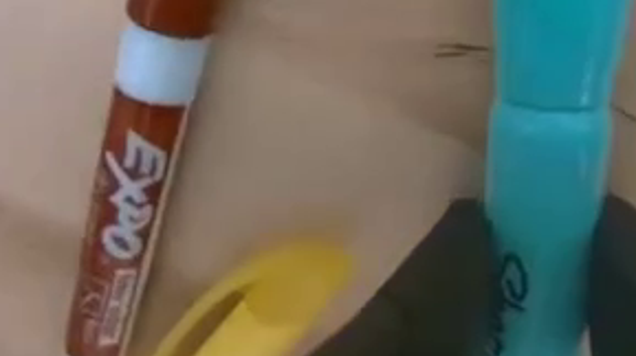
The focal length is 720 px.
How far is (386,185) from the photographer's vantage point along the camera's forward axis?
0.360 ft

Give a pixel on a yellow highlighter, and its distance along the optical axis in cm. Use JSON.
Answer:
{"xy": [258, 302], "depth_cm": 11.5}

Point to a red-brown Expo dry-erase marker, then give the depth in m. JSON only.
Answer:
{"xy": [170, 40], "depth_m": 0.099}

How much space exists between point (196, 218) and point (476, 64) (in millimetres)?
50

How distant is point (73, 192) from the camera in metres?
0.122

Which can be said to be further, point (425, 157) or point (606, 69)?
point (425, 157)

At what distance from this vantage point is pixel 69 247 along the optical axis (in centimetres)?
12.7

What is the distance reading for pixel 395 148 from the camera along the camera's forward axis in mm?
107

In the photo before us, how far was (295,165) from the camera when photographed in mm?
112

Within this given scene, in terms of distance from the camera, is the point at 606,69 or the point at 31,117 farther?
the point at 31,117

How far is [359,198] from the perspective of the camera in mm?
112

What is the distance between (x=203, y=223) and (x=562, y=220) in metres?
0.057

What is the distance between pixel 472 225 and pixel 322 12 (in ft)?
0.119

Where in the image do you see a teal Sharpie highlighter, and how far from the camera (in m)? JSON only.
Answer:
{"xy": [549, 106], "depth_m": 0.084}

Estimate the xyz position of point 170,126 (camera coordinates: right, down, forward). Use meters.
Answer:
(-0.020, -0.008, 0.106)

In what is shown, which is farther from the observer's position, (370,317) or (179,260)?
(179,260)

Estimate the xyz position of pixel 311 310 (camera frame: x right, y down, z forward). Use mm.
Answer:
(0, 20, 115)

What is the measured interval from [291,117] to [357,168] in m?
0.012

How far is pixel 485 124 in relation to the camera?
4.01 inches

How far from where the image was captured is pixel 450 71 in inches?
3.93
